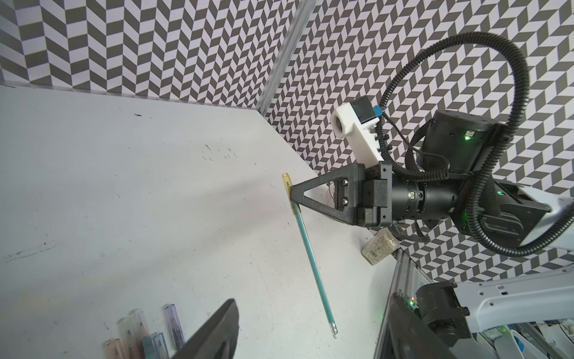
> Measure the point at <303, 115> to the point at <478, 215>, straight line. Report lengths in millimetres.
Around 622 millimetres
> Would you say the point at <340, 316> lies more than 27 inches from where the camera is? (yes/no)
No
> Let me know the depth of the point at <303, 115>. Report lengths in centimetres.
Around 73.2 centimetres
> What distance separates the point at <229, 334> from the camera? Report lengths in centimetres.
Around 8.9 centimetres
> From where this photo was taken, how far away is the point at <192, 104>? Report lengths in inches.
Around 21.9 inches
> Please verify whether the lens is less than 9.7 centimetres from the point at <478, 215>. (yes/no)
No
